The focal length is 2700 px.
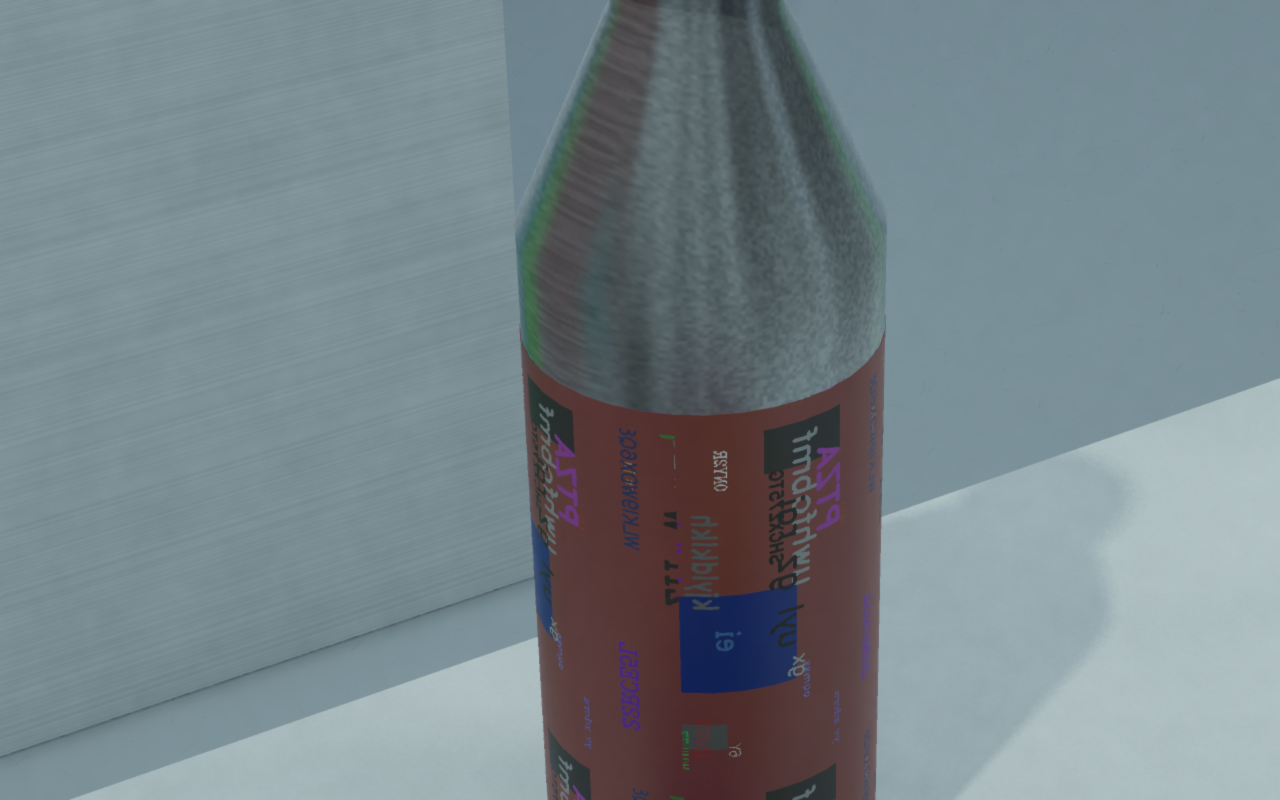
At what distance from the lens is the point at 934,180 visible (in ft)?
7.603

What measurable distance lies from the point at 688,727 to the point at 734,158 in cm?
9.8

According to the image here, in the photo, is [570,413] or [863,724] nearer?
[570,413]

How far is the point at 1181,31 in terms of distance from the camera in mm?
2574

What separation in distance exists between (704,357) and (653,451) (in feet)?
0.061

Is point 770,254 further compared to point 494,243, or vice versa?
point 494,243

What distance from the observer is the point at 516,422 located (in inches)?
68.95

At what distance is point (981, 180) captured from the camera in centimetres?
231.5

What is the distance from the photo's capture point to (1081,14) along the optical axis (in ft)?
8.581

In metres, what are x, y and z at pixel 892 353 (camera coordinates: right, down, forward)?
(0.193, -0.036, 2.066)

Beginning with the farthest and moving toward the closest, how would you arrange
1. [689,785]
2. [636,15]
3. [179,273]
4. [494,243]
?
[494,243]
[179,273]
[689,785]
[636,15]

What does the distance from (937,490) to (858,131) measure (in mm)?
588

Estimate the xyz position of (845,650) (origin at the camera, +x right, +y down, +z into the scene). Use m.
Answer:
(0.033, 0.041, 0.440)

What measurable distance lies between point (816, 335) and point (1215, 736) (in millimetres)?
153

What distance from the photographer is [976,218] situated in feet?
7.397

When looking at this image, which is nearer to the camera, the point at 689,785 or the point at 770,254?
the point at 770,254

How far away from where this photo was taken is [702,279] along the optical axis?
0.395 metres

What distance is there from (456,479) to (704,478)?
1343mm

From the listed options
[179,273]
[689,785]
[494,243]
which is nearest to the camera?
[689,785]

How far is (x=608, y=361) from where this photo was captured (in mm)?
405

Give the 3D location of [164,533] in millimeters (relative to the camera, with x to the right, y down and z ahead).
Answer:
(-291, 82, 1653)

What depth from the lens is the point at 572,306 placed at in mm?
404
